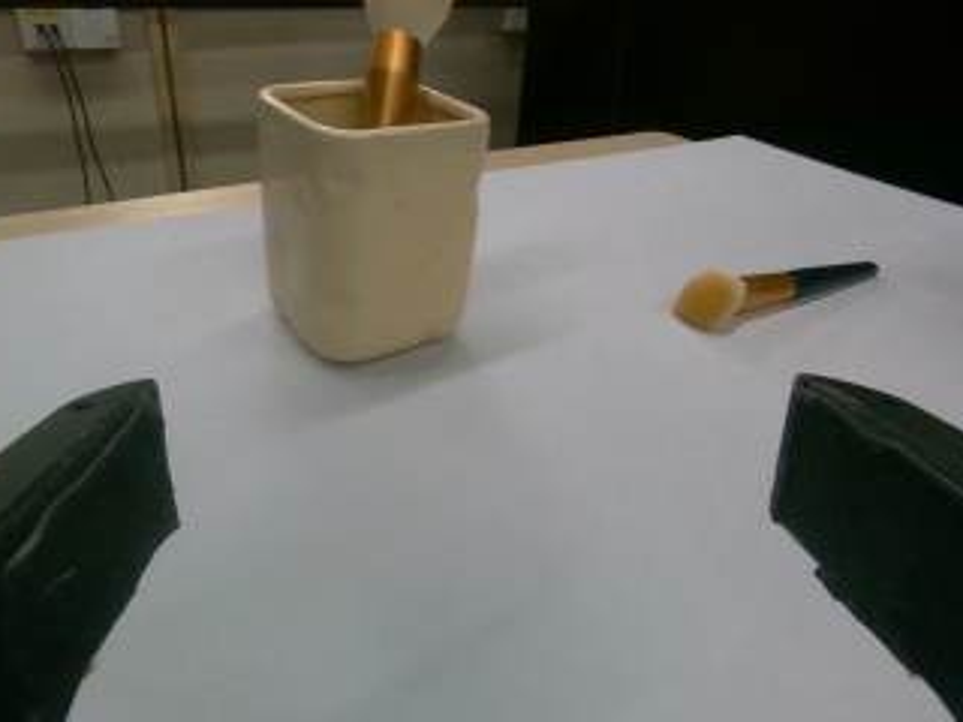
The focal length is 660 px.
* **distance camera to the gold ferrule at (x=389, y=82):** 0.292 meters
* **the cream square cup width across:** 0.095 meters
